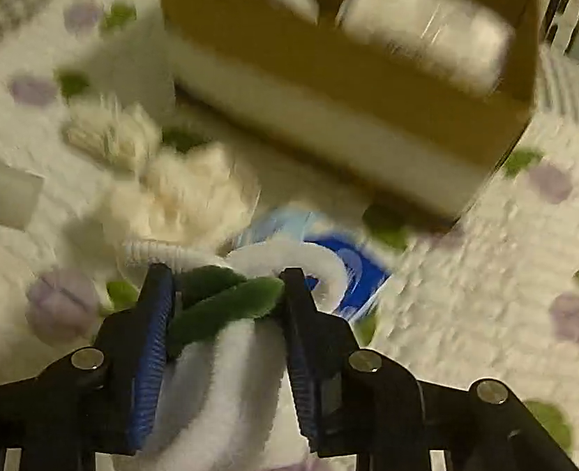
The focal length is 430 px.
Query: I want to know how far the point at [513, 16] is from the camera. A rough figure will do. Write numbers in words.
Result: Twenty-eight centimetres.
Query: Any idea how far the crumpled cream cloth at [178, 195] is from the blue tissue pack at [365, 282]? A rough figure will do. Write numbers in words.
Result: Ten centimetres.
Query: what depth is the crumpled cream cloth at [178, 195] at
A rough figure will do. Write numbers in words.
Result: Nineteen centimetres.
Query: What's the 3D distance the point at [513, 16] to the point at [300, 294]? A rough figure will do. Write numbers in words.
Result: Thirty-one centimetres.
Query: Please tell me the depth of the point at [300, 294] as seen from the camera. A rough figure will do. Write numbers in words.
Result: Eleven centimetres.
